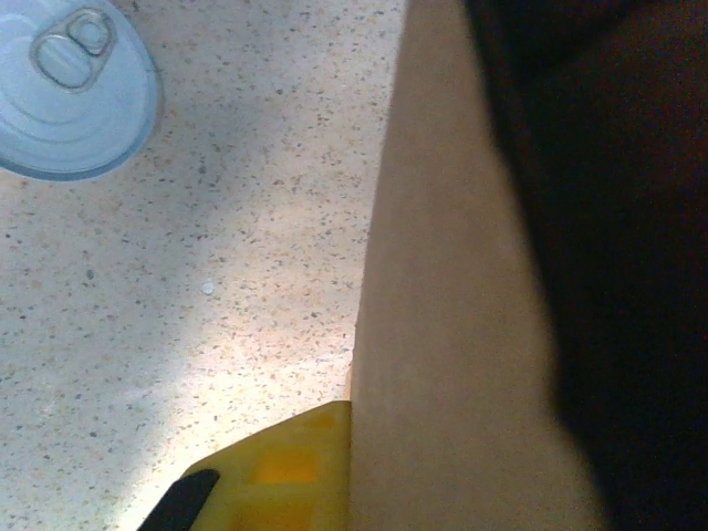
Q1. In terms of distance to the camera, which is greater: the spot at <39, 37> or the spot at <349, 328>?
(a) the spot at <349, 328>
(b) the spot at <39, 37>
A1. a

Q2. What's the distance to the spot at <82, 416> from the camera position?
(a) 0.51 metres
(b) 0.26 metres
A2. b

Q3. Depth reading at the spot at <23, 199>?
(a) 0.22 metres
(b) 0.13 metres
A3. a

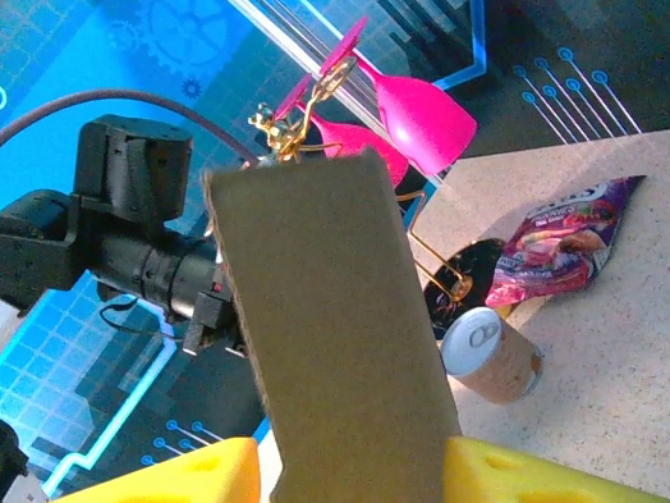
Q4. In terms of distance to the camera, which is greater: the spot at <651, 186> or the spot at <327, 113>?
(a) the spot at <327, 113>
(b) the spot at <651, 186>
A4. a

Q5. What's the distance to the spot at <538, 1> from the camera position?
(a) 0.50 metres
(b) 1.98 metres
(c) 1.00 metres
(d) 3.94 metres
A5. a

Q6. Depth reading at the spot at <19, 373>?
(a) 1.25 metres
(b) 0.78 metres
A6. b

